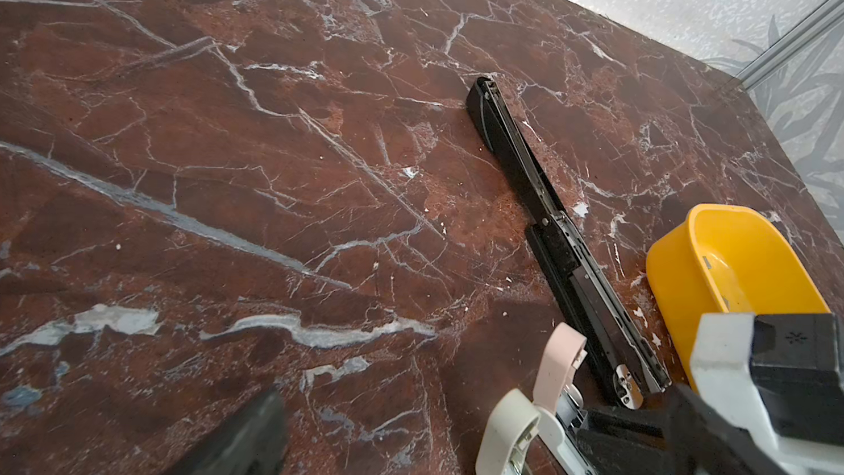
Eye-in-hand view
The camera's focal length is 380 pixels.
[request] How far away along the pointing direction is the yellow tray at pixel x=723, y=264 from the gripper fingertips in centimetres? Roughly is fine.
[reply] 28 cm
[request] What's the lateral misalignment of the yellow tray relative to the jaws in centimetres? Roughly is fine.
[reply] 28 cm to the right
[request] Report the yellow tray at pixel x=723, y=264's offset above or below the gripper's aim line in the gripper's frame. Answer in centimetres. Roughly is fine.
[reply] 17 cm down
